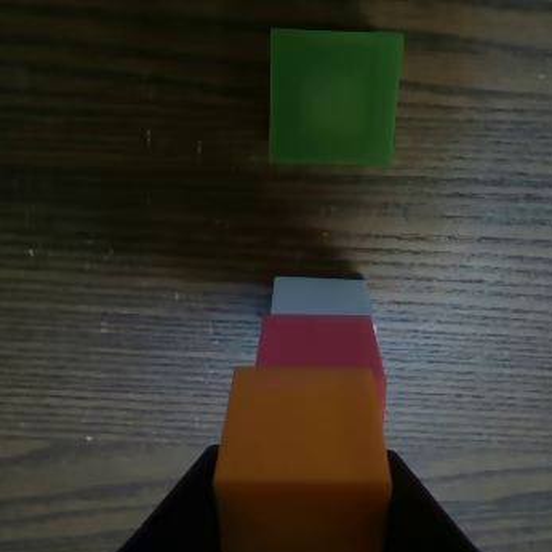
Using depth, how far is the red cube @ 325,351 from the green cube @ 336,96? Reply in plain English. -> Just about 5.3 cm.
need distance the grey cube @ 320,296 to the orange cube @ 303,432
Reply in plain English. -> roughly 6.3 cm
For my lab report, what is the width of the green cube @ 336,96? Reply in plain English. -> 2.6 cm, roughly.
